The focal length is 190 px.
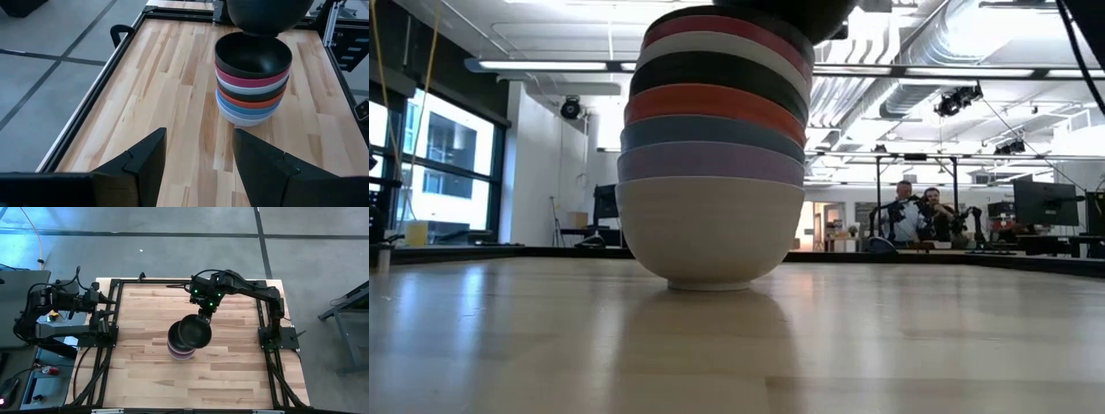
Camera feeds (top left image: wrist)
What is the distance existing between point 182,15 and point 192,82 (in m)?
0.404

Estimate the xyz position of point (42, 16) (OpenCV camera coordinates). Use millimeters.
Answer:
(-2099, -1308, 2716)

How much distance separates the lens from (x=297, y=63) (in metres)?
0.639

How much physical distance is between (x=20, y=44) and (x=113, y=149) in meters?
2.747

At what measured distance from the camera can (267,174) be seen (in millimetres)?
71

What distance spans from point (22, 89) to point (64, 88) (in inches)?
16.88

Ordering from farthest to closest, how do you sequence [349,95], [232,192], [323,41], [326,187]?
[323,41] > [349,95] > [232,192] > [326,187]

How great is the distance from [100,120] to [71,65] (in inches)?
73.96

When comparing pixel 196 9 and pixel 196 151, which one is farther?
pixel 196 9

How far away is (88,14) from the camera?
2.716m

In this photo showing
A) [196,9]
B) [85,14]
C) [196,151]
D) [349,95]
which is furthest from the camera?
[85,14]

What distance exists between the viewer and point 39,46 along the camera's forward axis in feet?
7.397

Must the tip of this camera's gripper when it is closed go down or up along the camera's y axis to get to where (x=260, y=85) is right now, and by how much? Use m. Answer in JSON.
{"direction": "up", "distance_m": 0.055}

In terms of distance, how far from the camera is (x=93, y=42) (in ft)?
7.430

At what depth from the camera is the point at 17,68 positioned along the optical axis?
201.5 cm

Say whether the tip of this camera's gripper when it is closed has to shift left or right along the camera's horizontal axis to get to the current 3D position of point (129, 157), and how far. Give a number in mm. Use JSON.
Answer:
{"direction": "left", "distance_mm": 31}

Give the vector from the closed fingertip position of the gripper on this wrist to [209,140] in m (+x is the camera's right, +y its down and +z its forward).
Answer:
(0.051, 0.069, 0.360)

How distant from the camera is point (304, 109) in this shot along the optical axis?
1.704ft

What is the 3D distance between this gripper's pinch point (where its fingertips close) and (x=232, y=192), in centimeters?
34.1

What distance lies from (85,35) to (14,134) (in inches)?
56.72

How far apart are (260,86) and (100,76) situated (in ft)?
1.627

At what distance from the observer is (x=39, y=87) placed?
5.987 feet

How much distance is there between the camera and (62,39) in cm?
234.9

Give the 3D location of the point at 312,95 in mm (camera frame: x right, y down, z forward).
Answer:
(377, -28, 549)

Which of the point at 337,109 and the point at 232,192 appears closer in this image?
the point at 232,192

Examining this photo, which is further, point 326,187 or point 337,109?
point 337,109

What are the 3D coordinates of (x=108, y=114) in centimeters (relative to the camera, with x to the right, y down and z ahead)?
(-21.9, 2.7, 52.5)
